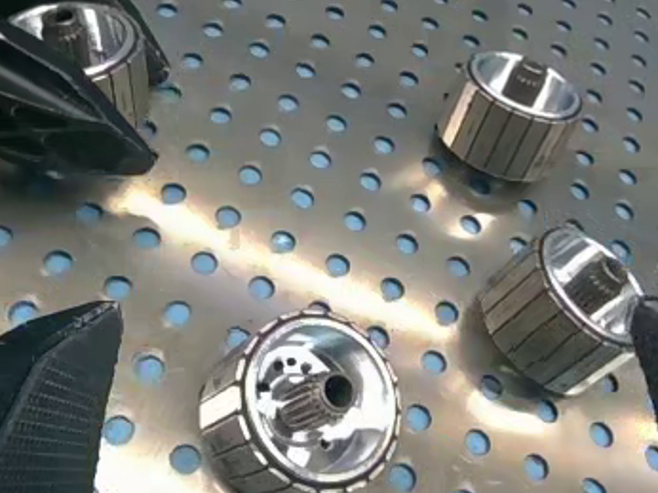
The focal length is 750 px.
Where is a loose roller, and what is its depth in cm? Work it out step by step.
Location: (301, 408)
Edge pixels: (202, 431), (396, 383)
Apparent size = sqrt((396 - 202)^2 + (431 - 383)^2) = 200 px
Physical size ≈ 3.9 cm
Distance = focal length * physical size / apparent size = 750 * 3.9 / 200 = 14.6 cm
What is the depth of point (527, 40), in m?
0.265
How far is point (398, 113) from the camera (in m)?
0.230
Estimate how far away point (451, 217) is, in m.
0.209
